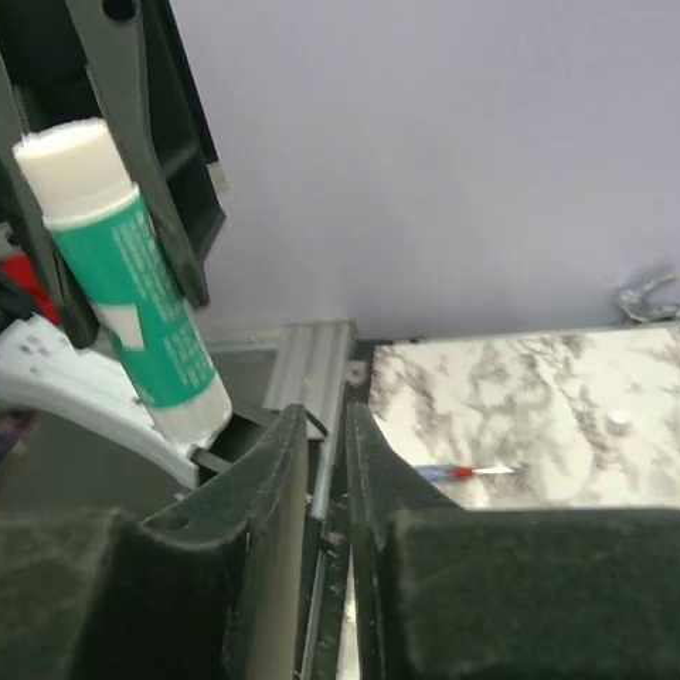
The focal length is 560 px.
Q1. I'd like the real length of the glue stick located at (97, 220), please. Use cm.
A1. 7.2 centimetres or so.

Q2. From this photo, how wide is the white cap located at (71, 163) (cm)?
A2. I'd say 1.7 centimetres.

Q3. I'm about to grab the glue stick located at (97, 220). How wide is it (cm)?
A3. Around 1.7 centimetres, I'd say.

